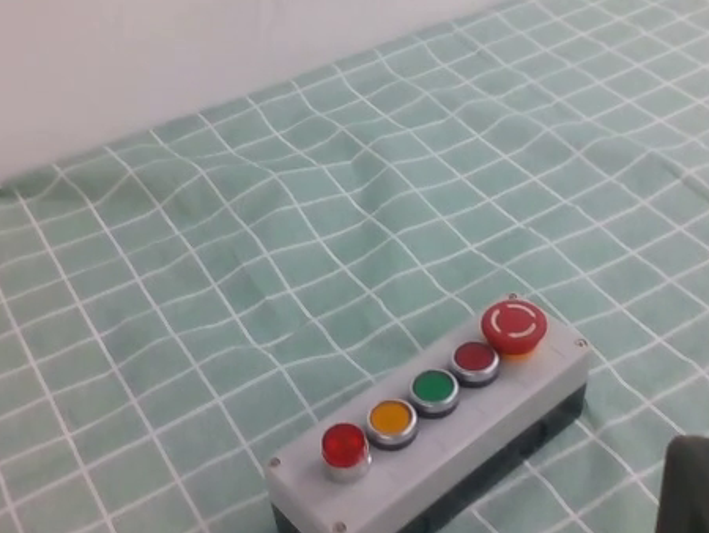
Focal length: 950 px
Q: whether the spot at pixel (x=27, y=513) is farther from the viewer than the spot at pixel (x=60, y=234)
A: nope
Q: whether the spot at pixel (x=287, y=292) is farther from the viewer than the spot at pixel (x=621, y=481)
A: yep
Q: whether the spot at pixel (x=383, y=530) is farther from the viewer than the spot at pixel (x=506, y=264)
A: nope
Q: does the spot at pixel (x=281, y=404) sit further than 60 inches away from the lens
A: nope
